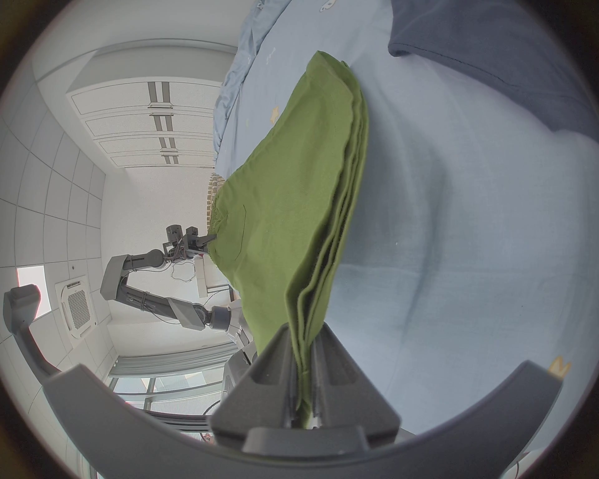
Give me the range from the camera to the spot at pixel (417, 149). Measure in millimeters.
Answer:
I'd say 82 millimeters.
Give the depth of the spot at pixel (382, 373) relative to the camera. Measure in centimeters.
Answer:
It's 10.6 centimeters away.
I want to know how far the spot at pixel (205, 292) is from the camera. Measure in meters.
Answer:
I'd estimate 3.065 meters.
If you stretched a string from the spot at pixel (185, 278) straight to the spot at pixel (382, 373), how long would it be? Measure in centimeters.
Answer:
Straight line: 373.9 centimeters.
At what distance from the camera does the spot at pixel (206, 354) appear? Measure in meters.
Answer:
About 2.975 meters from the camera.
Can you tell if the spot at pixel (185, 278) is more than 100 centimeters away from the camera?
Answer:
yep
